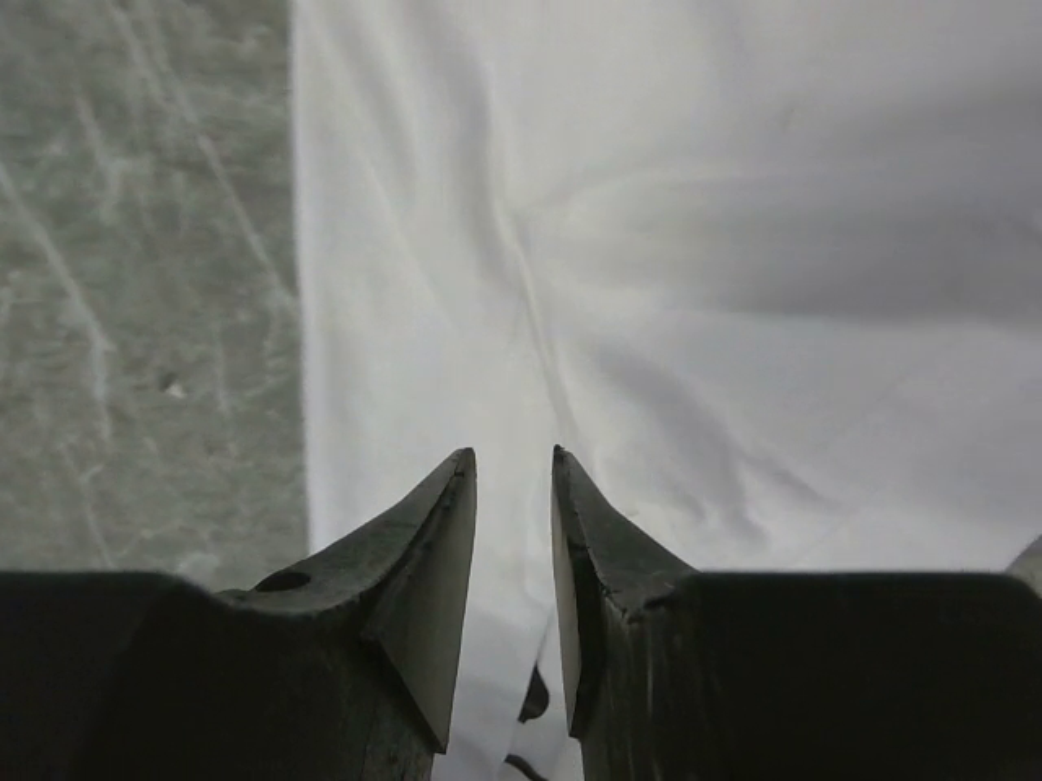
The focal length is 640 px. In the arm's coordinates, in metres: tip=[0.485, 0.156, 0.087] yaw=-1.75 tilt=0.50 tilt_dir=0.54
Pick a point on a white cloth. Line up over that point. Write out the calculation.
White cloth: pixel (710, 244)
Spot straight below the gripper: (591, 349)
Error right in the image ~ 0.033 m
Error up in the image ~ 0.037 m
Image right, in the arm's axes = (cos(yaw), sin(yaw)) = (cos(-1.75), sin(-1.75)) = (-0.178, -0.984)
Image up, in the arm's axes = (-sin(yaw), cos(yaw)) = (0.984, -0.178)
Move = error right * image right + error up * image up = 0.033 * (-0.178, -0.984) + 0.037 * (0.984, -0.178) = (0.031, -0.039) m
New position = tip + move = (0.485, 0.156) + (0.031, -0.039) = (0.516, 0.117) m
Length of the move = sqrt(0.031**2 + (-0.039)**2) = 0.050 m
Lined up before moving (within 0.02 m)? 0.050 >= 0.02, so no
